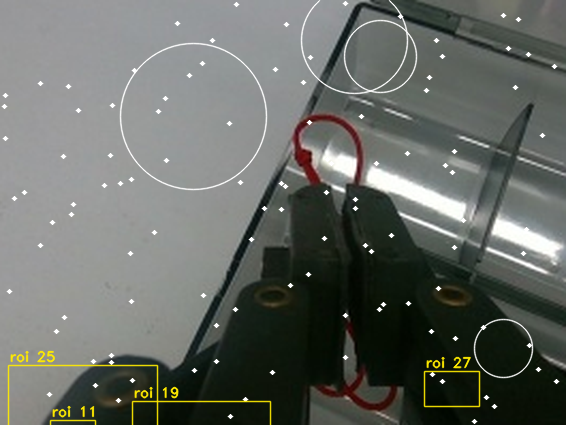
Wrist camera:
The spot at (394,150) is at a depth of 17cm.
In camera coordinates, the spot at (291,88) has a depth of 18cm.
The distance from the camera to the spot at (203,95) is 19cm.
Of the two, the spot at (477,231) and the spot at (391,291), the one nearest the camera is the spot at (391,291).
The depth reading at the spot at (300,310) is 7cm.
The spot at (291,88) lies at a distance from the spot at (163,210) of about 7cm.
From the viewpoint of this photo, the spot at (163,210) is 17cm away.
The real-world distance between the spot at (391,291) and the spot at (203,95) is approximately 13cm.
